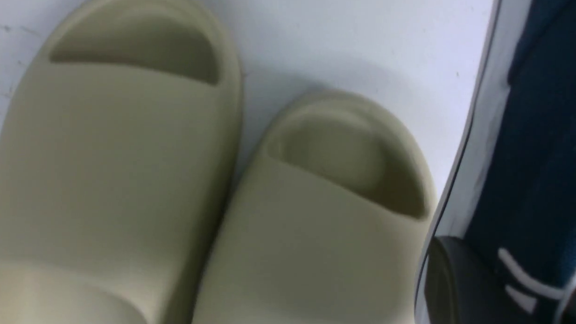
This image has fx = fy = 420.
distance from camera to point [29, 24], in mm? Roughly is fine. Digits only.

222

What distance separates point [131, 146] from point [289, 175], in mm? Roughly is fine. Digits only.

66

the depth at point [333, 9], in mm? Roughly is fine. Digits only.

215

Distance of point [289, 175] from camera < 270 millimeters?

Yep

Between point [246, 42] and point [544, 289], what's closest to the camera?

point [544, 289]

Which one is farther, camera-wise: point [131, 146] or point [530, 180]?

point [131, 146]

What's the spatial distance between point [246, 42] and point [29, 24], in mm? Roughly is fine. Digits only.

114

